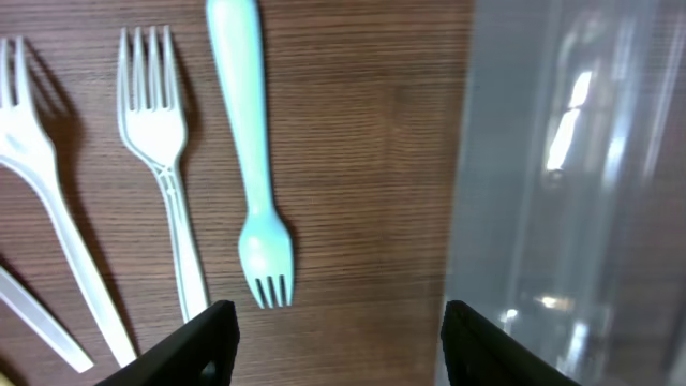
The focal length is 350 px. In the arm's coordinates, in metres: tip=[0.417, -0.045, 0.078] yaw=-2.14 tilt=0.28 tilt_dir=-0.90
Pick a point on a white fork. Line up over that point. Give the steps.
White fork: at (151, 121)
Going straight down, the gripper lands at: (325, 225)
Offset right in the picture ~ -0.080 m
Offset up in the picture ~ 0.053 m
Picture right, in the arm's axes = (cos(yaw), sin(yaw)) = (cos(-2.14), sin(-2.14)) = (-0.539, -0.842)
Picture up, in the arm's axes = (-sin(yaw), cos(yaw)) = (0.842, -0.539)
Move = offset right * picture right + offset up * picture up = -0.080 * (-0.539, -0.842) + 0.053 * (0.842, -0.539) = (0.088, 0.039) m
Target = tip + move = (0.417, -0.045) + (0.088, 0.039) = (0.505, -0.006) m
Distance to move = sqrt(0.088**2 + 0.039**2) = 0.096 m
Lined up before the move (within 0.02 m)? 0.096 >= 0.02, so no
